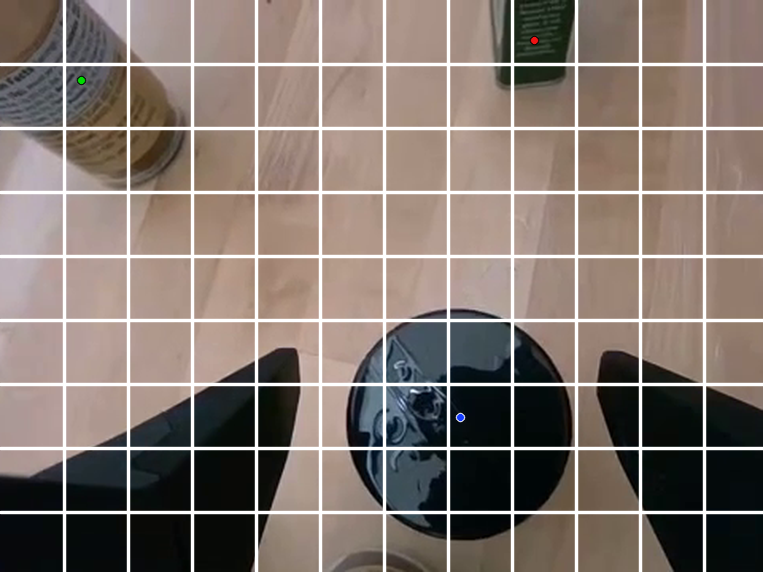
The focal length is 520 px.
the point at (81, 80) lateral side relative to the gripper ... Left.
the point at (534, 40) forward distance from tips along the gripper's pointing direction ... 13.6 centimeters.
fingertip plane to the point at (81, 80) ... 11.5 centimeters.
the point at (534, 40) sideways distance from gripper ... 4.3 centimeters to the right.
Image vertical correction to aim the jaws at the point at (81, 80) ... Up.
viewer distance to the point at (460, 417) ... 9.8 centimeters.
